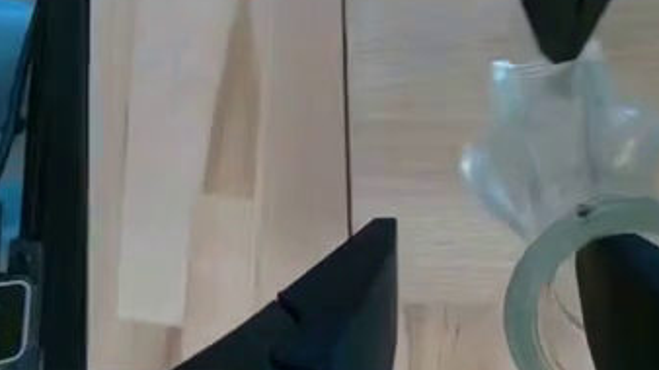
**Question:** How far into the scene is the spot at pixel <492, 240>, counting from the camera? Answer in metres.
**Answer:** 0.234 metres

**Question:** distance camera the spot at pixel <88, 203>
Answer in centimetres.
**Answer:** 37.9 centimetres

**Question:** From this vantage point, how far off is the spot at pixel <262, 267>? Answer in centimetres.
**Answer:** 33.0 centimetres

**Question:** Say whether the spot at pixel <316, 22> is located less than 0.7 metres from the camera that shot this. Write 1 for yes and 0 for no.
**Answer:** 1

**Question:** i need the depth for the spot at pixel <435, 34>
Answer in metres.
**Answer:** 0.242 metres

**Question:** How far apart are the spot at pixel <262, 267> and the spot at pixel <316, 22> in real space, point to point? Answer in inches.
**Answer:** 4.9 inches

